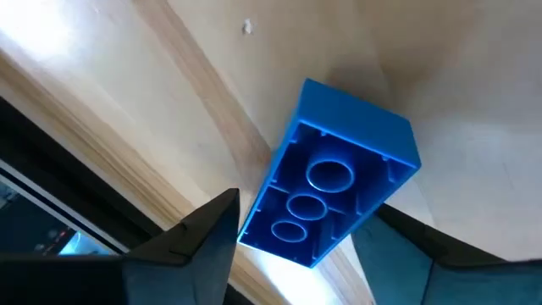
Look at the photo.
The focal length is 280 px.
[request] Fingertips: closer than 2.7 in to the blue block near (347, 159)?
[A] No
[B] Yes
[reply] [B]
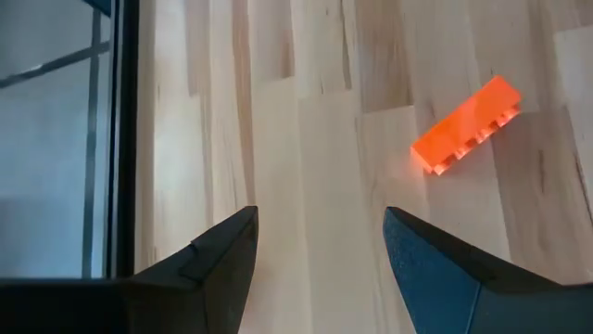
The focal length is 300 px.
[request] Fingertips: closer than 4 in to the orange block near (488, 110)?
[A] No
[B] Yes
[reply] [A]
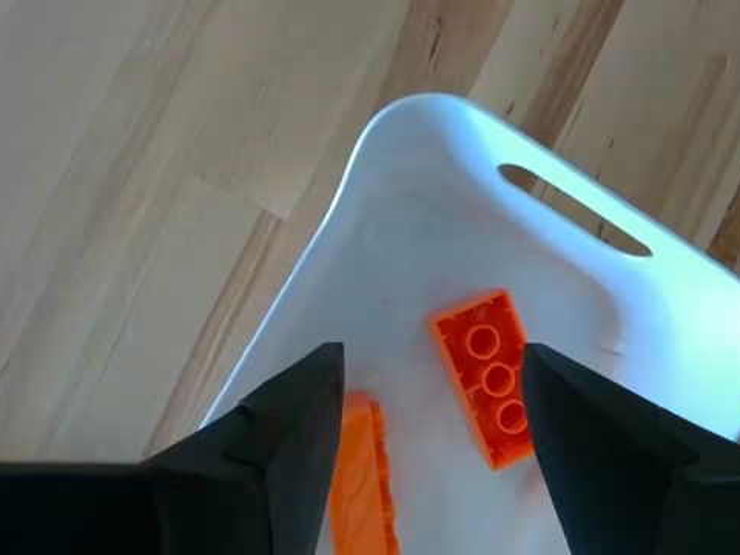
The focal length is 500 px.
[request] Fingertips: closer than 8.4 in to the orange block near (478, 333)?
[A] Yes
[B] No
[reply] [A]
